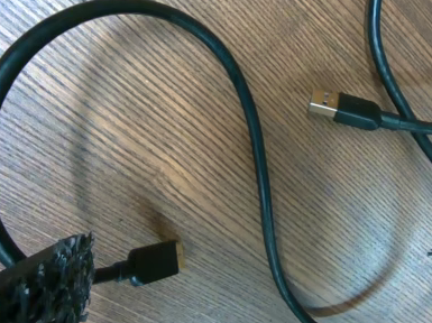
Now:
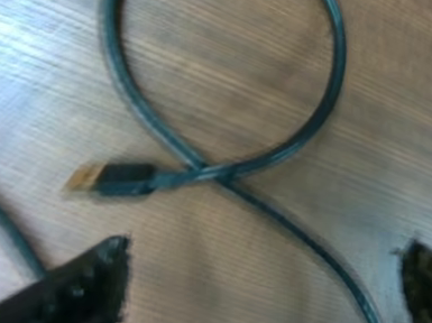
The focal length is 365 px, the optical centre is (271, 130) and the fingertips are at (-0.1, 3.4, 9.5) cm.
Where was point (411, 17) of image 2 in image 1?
out of view
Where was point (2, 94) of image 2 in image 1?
[284, 10]
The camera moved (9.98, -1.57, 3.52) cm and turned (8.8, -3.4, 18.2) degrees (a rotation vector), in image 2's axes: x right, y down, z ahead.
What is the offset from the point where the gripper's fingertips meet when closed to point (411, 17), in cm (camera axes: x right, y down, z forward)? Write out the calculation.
Same point in image 1: out of view, so can't triangulate
Depth ~ 17.3 cm
Right of the camera = (x - centre x) * depth / focal length = (411 - 271) * 17.3 / 365 = 6.6 cm
Down from the camera = (y - centre y) * depth / focal length = (17 - 130) * 17.3 / 365 = -5.4 cm
From the fingertips = (right, down, depth) - fingertips = (6.6, -5.4, 17.3) - (-0.1, 3.4, 9.5) = (6.7, -8.8, 7.8) cm
Would the fingertips close on that exact spot? no
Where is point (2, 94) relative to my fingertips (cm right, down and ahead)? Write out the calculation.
Same point in image 1: (284, 10)
Lens distortion: small
With the camera's turn undone = (284, 10) rotated by (-8.8, 3.4, -18.2) degrees = (276, 67)
Parallax in x = 276 - 2 = 274 px
Pixels from centre = 276 - 271 = 5 px
Depth = (focal length * move right - pixels from centre * move ahead) / parallax = (365 * 9.98 - 5 * 3.52) / 274 = (3642.7 - 17.6) / 274 = 3625.1 / 274 = 13.2 cm
Right of the camera = (x - centre x) * depth / focal length = (2 - 271) * 13.2 / 365 = -9.7 cm
Down from the camera = (y - centre y) * depth / focal length = (94 - 130) * 13.2 / 365 = -1.3 cm
From the fingertips = (right, down, depth) - fingertips = (-9.7, -1.3, 13.2) - (-0.1, 3.4, 9.5) = (-9.6, -4.7, 3.7) cm
Would the fingertips close on that exact spot? no
